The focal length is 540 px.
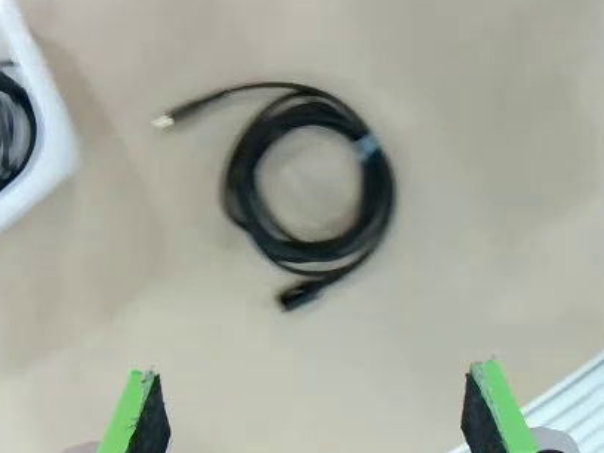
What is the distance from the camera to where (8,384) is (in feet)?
1.29

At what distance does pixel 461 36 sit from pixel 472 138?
0.09m

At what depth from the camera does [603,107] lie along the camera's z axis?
1.399 feet

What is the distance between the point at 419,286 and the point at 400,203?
6.8 cm

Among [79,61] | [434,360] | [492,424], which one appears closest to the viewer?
[492,424]

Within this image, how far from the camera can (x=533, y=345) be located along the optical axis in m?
0.43

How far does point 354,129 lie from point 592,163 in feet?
0.72

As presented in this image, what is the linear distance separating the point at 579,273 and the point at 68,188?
435 millimetres

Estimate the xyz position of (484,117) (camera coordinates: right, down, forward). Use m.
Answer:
(0.149, -0.090, 0.417)

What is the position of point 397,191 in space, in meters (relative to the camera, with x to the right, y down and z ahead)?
(0.074, -0.027, 0.414)

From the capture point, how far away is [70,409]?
399 mm

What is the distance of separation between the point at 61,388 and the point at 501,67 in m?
0.45

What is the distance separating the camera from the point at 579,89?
0.42m

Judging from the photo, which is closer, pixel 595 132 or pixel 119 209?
pixel 119 209

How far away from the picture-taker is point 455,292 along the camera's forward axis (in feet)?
1.38

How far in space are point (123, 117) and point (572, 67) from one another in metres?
0.38

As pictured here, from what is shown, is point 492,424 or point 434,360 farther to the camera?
point 434,360

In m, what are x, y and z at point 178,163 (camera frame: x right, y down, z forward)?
(-0.094, -0.048, 0.400)

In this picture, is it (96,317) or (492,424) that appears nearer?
(492,424)

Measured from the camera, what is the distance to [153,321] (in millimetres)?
402

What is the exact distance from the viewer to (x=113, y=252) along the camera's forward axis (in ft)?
1.31

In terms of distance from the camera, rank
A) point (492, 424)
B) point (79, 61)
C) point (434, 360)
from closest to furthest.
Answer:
point (492, 424), point (79, 61), point (434, 360)

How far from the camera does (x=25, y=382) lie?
39.5 cm
